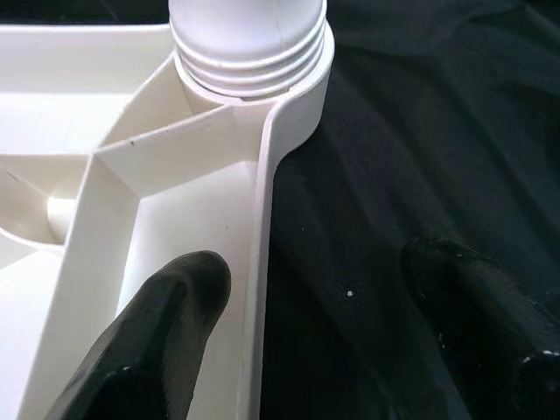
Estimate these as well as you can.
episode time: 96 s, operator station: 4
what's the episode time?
The episode time is 96 s.
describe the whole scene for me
A white plastic part with raised walls and open compartments sits on a dark cloth, with a ribbed white cylinder standing in its rounded corner. Two black gripper fingers reach in from the bottom, one over a compartment of the part and the other over the cloth.
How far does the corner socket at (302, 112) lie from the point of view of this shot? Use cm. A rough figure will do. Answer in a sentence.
From where the picture was taken, the corner socket at (302, 112) is about 12 centimetres away.
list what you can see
A white compartmented plastic part, a ribbed white cylinder, a dark cloth and two black gripper fingers.
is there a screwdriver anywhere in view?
No, there's no screwdriver in view.
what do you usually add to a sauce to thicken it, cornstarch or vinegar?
Cornstarch
